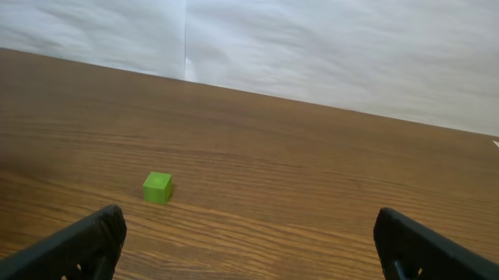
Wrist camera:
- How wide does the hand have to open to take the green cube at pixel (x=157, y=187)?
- 3.5 cm
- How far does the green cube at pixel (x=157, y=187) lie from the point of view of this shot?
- 30.3 cm
